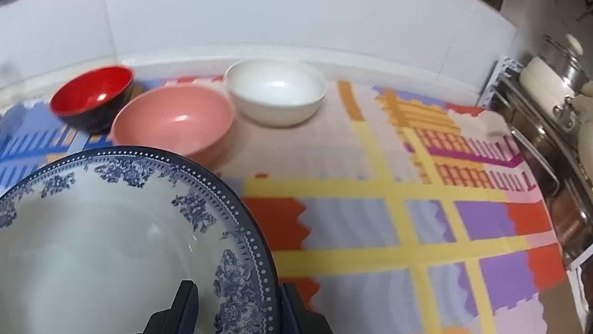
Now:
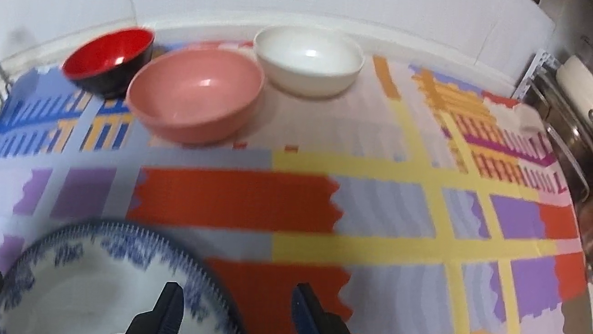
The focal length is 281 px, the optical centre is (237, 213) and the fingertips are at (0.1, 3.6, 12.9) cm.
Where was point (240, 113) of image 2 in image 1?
[213, 145]
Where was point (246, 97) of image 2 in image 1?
[218, 130]
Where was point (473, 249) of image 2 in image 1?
[439, 252]
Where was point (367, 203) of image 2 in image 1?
[332, 220]
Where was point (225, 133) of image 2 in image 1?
[201, 164]
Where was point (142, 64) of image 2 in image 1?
[123, 102]
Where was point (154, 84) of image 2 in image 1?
[135, 121]
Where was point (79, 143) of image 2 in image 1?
[67, 176]
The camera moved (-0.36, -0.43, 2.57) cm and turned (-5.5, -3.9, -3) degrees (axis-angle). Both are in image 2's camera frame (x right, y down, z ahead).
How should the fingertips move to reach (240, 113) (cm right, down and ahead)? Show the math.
Same point in image 1: (213, 145)
Lens distortion: small
With the camera's turn undone = (213, 145) rotated by (5.5, 3.9, 3) degrees = (236, 115)
Parallax in x = 236 - 240 = -4 px, too small to triangulate
Depth by eye ≈ 20.9 cm
Right of the camera ≈ 0.2 cm
Down from the camera ≈ -7.8 cm
From the fingertips = (right, down, depth) - fingertips = (0.2, -7.8, 20.9) - (0.1, 3.6, 12.9) = (0.1, -11.4, 8.0) cm
Is that point where the fingertips would close? no
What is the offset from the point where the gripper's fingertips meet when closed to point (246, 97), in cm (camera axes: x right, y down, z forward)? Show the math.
Same point in image 1: (218, 130)
Lens distortion: small
With the camera's turn undone = (218, 130) rotated by (5.5, 3.9, 3) degrees = (242, 99)
Parallax in x = 242 - 246 = -4 px, too small to triangulate
Depth by eye ≈ 24.5 cm
Right of the camera ≈ 0.8 cm
Down from the camera ≈ -10.8 cm
From the fingertips = (right, down, depth) - fingertips = (0.8, -10.8, 24.5) - (0.1, 3.6, 12.9) = (0.7, -14.4, 11.6) cm
Is that point where the fingertips would close? no
